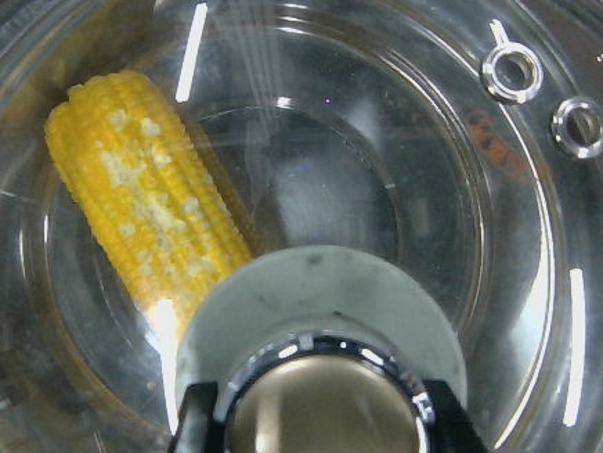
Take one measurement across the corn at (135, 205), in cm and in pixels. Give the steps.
Real span: about 4.9 cm
Opposite edges: (93, 230), (206, 166)
Span in the image = sqrt((206 - 93)^2 + (230 - 166)^2) = 130 px
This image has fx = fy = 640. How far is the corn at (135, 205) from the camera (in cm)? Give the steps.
Distance from the camera = focal length * real span / span in the image = 640 * 4.9 / 130 = 24.1 cm
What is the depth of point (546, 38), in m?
0.192
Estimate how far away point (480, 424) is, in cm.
24.7
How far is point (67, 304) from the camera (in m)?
0.265
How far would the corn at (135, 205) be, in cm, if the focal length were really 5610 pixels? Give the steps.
Distance from the camera = focal length * real span / span in the image = 5610 * 4.9 / 130 = 211.5 cm
